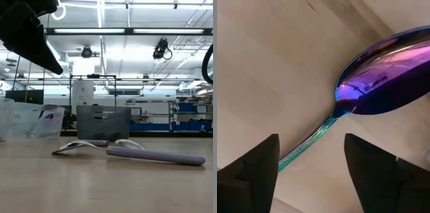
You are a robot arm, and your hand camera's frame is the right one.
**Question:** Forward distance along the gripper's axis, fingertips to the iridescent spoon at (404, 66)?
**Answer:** About 0.8 cm

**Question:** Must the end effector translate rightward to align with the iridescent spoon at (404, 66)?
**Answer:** Yes

